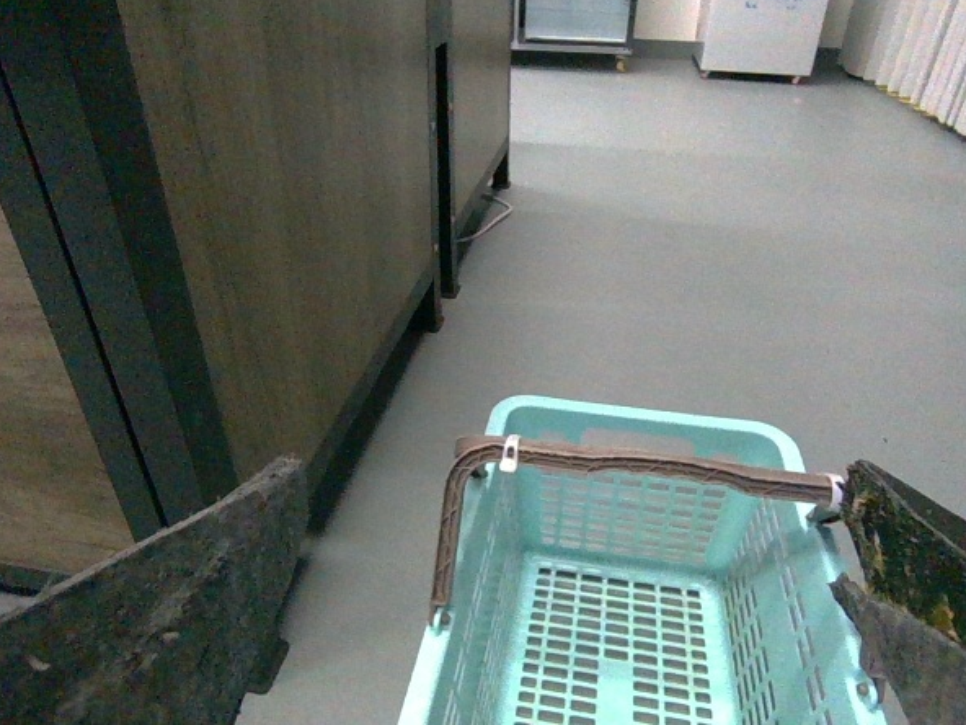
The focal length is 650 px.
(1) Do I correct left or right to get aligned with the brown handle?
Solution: Right, judging by the image.
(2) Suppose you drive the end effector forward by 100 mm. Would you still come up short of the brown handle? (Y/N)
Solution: Y
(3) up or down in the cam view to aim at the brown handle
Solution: That's a move down.
